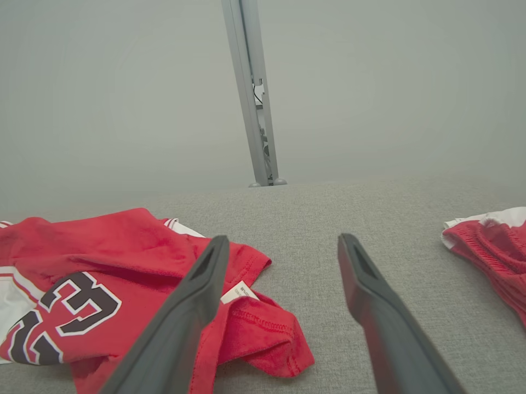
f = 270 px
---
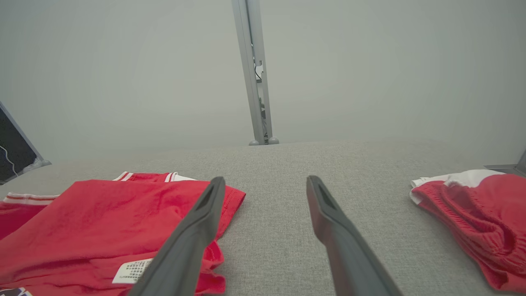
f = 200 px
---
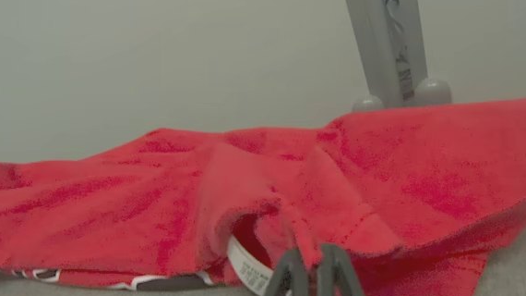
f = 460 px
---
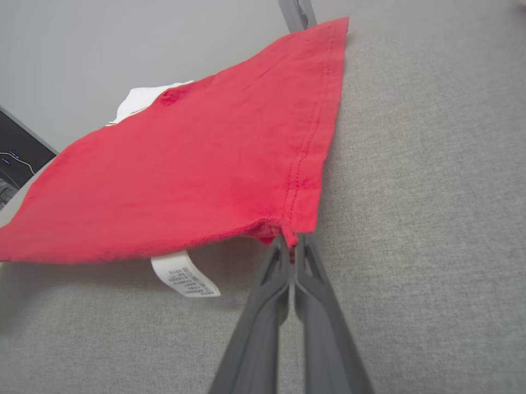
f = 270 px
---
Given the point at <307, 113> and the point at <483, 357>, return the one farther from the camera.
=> point at <307, 113>
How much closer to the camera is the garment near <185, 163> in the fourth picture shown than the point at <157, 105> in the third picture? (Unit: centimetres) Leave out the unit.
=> 38.9
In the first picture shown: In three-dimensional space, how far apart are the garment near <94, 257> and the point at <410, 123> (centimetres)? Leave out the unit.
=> 71.6
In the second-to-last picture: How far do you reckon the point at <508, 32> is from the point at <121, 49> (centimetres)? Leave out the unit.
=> 43.1
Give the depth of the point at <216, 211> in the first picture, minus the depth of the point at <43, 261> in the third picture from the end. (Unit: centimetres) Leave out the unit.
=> 22.5
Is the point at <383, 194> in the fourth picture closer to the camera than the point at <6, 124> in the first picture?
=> Yes
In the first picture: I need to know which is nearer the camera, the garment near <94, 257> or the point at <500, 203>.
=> garment near <94, 257>
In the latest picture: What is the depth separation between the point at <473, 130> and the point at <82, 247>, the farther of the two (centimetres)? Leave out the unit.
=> 3.9
